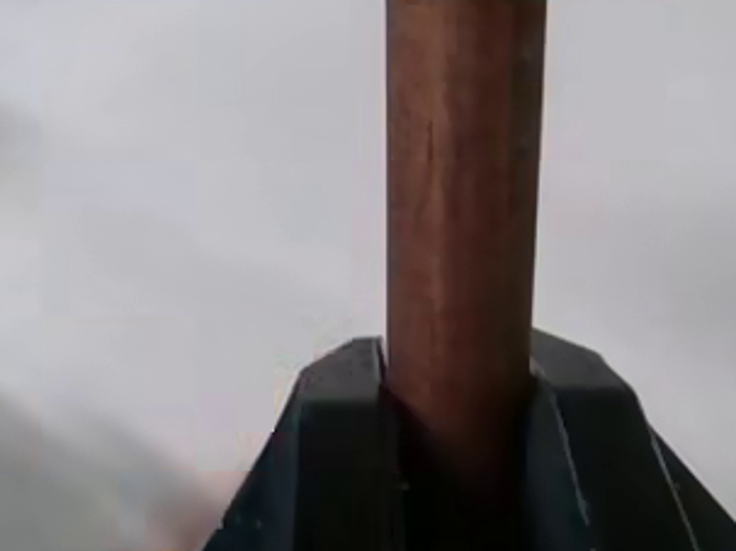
> Guess how far the rod @ (470, 59) is from the lens.
(A) 7.5 centimetres
(B) 11.3 centimetres
(A)
> Guess how far pixel (316, 387) is from the lens.
(A) 8.2 centimetres
(B) 4.7 centimetres
(C) 2.7 centimetres
(D) 1.5 centimetres
(A)
> Guess how far pixel (292, 462) is from the lens.
(A) 12.3 centimetres
(B) 4.3 centimetres
(C) 7.3 centimetres
(D) 21.0 centimetres
(C)
> Guess how far pixel (416, 207) is from the lens.
(A) 4.0 centimetres
(B) 2.0 centimetres
(C) 7.8 centimetres
(C)
> Guess how far pixel (428, 25) is from the lens.
(A) 4.7 centimetres
(B) 12.2 centimetres
(C) 19.8 centimetres
(D) 7.6 centimetres
(D)
> Guess how far pixel (467, 134) is from the lens.
(A) 7.6 centimetres
(B) 16.1 centimetres
(C) 3.6 centimetres
(D) 33.9 centimetres
(A)
> What's the camera depth reading for pixel (370, 438)?
(A) 3.7 centimetres
(B) 1.8 centimetres
(C) 7.5 centimetres
(D) 15.4 centimetres
(C)
